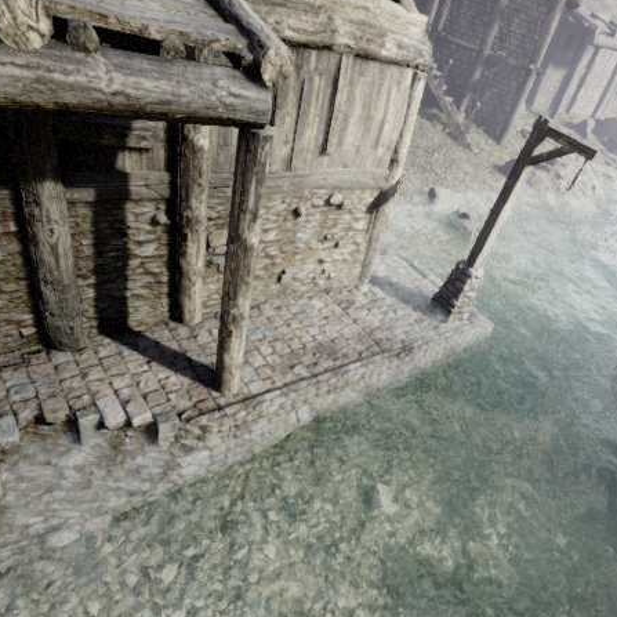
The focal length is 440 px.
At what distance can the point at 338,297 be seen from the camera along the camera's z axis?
11.3m

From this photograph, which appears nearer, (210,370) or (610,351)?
(210,370)

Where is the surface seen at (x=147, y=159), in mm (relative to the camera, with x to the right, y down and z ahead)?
(-2386, -2217, 7273)

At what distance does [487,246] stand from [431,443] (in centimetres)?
498

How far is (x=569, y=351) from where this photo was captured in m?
12.9

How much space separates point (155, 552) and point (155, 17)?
22.7ft

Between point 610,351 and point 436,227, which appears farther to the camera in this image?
point 436,227

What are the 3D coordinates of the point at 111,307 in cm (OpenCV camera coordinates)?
(-346, 3, 843)

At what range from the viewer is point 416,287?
12583 millimetres

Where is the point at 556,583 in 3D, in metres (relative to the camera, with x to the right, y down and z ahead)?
(4.58, 5.07, 7.26)

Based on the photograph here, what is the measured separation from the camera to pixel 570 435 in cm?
1020

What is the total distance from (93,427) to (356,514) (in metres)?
4.67

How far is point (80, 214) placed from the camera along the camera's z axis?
7184 millimetres

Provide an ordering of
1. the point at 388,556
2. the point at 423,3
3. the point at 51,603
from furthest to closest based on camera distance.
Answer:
the point at 423,3
the point at 388,556
the point at 51,603

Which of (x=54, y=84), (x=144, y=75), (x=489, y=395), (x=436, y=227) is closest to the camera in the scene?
(x=54, y=84)

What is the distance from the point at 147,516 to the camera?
23.8ft

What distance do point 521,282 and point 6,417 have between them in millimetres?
14876

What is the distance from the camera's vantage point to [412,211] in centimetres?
1668

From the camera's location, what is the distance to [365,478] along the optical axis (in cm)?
840

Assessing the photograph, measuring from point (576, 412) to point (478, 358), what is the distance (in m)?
2.94

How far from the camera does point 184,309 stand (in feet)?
29.6

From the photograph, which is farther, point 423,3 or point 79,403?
point 423,3

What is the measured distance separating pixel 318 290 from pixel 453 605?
737 centimetres
